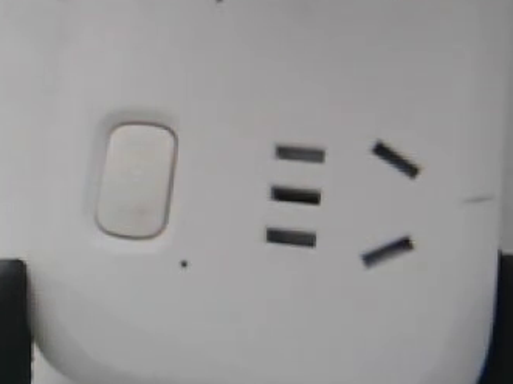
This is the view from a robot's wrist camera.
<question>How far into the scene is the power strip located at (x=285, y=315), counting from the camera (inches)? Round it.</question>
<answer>4 inches</answer>
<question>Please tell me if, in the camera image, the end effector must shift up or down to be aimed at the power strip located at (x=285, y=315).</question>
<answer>up</answer>
